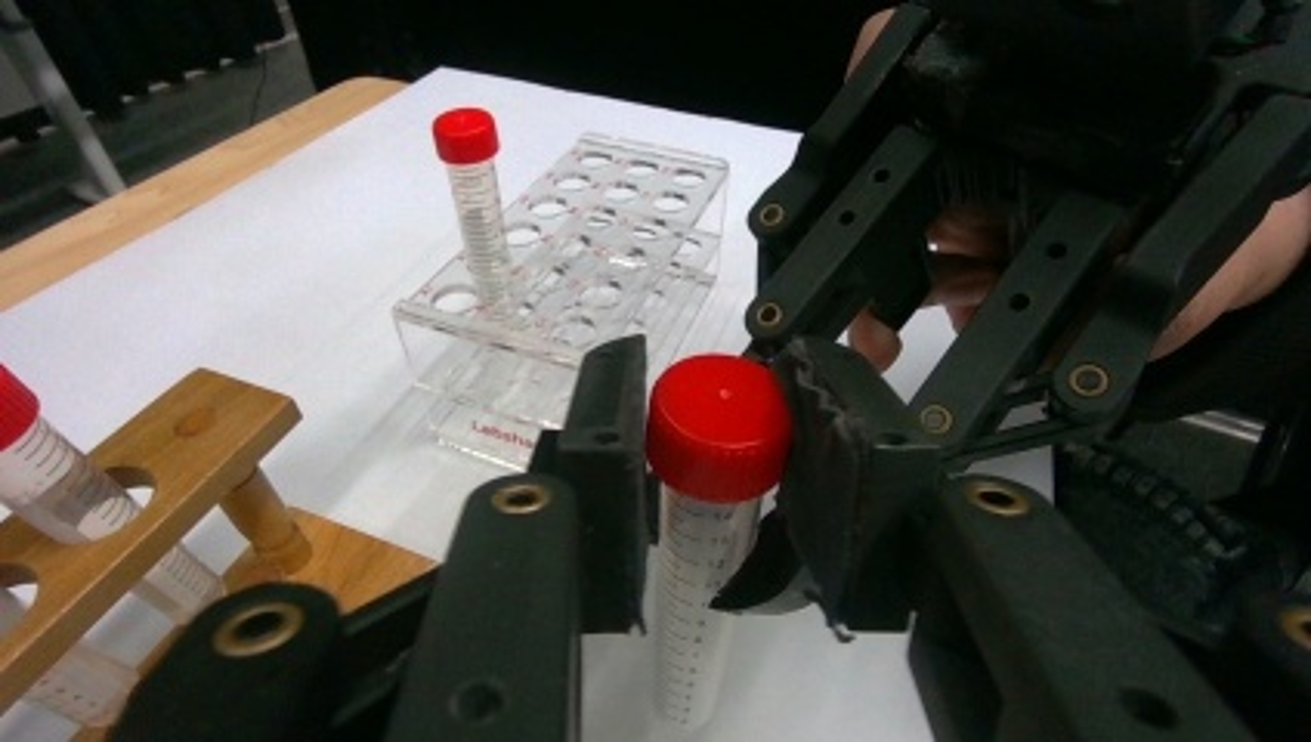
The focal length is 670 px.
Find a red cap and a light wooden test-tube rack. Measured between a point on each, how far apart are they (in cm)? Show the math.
Red cap: pixel (715, 422), depth ≈ 8.5 cm
Light wooden test-tube rack: pixel (190, 449), depth ≈ 17.3 cm
Offset across the image ≈ 12.9 cm
Depth offset = 17.3 − 8.5 = 8.8 cm
Straight-line distance = √(offset across the image² + depth offset²) = √(12.9² + 8.8²) = 15.6 cm
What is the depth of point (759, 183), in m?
0.46
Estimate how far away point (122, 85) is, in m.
1.88
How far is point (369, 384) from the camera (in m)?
0.31
